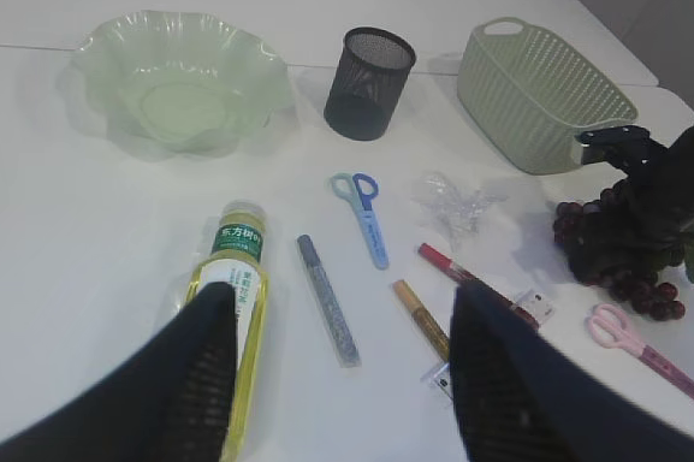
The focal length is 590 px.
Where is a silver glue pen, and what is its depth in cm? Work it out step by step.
Position in the image: (326, 298)
Opposite edges: (304, 234), (352, 365)
Size in pixels = sqrt((352 - 304)**2 + (365 - 234)**2) = 140 px
Actual size ~ 12.7 cm
Distance from the camera = focal length * actual size / size in pixels = 590 * 12.7 / 140 = 53.5 cm
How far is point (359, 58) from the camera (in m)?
0.62
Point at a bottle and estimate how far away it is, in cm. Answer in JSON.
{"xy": [232, 262], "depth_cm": 44.9}
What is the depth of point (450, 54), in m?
0.89
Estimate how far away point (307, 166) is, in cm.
63.3
